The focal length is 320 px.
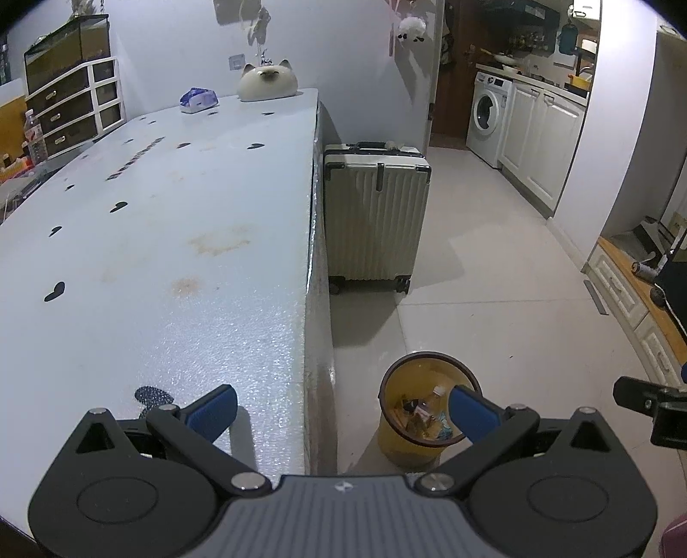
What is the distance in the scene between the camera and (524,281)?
1.39 metres

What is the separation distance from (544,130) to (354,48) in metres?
1.59

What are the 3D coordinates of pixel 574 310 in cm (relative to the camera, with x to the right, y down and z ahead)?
(112.4, -1.6, 126.0)

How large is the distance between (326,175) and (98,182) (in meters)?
0.68

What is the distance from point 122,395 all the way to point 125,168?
1.618 ft

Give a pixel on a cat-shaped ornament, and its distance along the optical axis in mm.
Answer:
[269,82], 709 mm

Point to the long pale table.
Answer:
[172, 241]

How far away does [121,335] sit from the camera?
0.607 feet

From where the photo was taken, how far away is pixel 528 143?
1.81 m

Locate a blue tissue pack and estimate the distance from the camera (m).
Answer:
(199,100), 0.699 m

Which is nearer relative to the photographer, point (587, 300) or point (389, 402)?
point (389, 402)

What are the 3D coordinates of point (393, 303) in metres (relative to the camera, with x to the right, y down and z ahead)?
(0.199, -0.041, 1.267)

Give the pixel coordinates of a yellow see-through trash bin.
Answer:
[397, 447]

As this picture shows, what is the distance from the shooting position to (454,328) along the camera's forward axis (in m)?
1.18

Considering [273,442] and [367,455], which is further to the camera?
[367,455]

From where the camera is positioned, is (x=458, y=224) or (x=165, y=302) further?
(x=458, y=224)

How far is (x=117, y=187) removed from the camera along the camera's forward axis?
1.214 ft

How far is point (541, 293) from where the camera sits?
1331mm

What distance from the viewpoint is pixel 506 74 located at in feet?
5.87

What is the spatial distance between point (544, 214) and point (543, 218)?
0.094 ft

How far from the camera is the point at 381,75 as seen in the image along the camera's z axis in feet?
2.85
